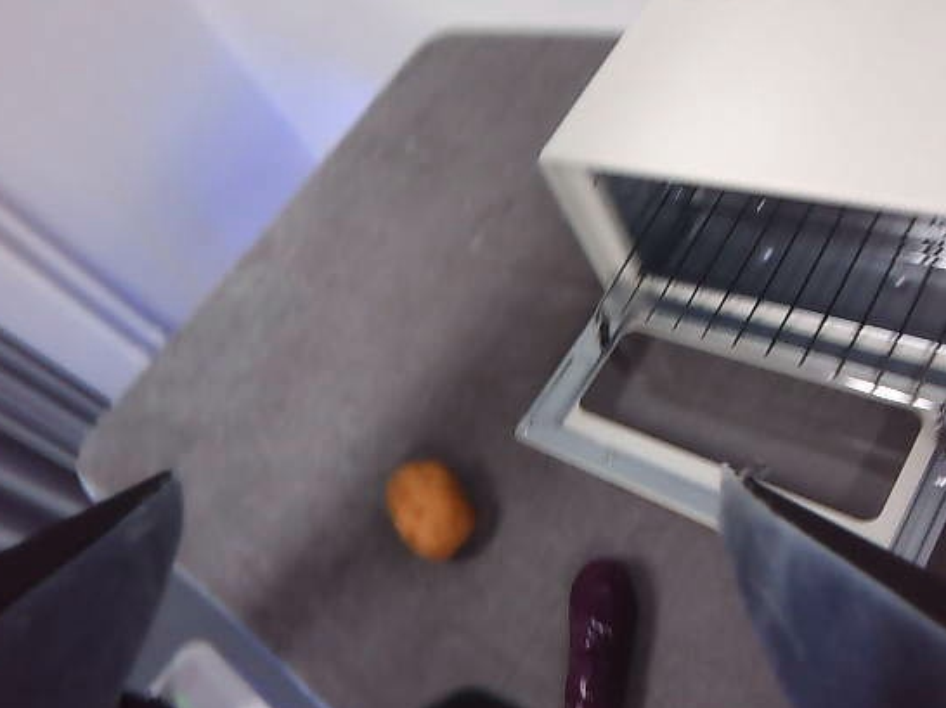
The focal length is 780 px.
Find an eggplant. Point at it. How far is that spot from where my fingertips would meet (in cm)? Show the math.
Where the fingertips would meet: pixel (460, 491), depth ≈ 13.4 cm
Eggplant: pixel (603, 598), depth ≈ 53.4 cm
Ahead = object depth - fingertip depth = 53.4 - 13.4 = 40.0 cm
Right of the fingertips ≈ 9.7 cm
Down from the fingertips ≈ 15.0 cm
Straight-line distance = √(ahead² + right² + down²) = √(40.0² + 9.7² + 15.0²) = 43.8 cm
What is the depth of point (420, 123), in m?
1.018
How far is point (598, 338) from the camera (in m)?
0.647
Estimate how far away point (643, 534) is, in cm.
58.0
